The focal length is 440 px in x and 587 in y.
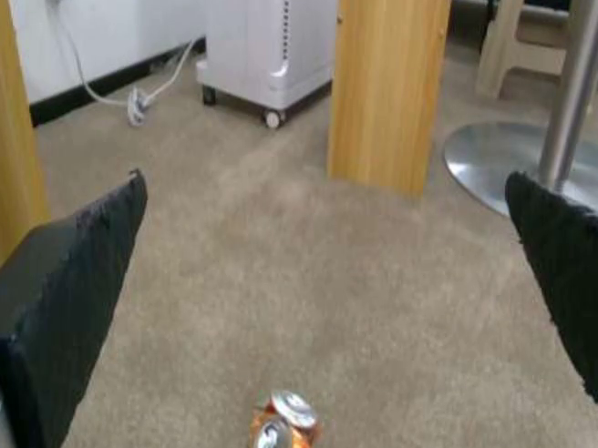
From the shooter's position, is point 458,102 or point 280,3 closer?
point 280,3

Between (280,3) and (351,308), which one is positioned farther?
(280,3)

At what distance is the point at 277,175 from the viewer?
107.8cm

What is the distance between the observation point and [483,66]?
1579 millimetres

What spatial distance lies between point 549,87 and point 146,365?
1.622m

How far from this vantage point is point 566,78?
3.381 feet

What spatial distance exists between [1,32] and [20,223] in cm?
18.6

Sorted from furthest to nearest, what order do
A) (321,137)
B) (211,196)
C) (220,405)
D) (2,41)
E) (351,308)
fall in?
(321,137)
(211,196)
(351,308)
(220,405)
(2,41)

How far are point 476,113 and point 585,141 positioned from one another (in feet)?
1.039

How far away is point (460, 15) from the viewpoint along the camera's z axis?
224.1cm

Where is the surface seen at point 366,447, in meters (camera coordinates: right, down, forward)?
(0.088, 0.216, 0.583)

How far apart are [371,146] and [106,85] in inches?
35.68

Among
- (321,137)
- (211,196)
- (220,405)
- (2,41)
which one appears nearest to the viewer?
(2,41)

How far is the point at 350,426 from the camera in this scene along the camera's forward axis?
60.3cm

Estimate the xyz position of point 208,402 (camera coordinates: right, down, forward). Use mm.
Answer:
(-125, 184, 618)

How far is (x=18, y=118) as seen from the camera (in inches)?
19.74

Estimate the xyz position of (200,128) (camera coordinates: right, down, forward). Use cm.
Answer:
(-28.5, -20.8, 126.0)

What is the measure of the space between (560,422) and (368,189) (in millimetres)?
544

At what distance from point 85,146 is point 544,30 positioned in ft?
5.218

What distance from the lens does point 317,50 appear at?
133.3cm

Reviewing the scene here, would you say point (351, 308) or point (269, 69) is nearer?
point (351, 308)

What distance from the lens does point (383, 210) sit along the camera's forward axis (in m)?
0.990

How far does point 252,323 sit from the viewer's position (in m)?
0.728
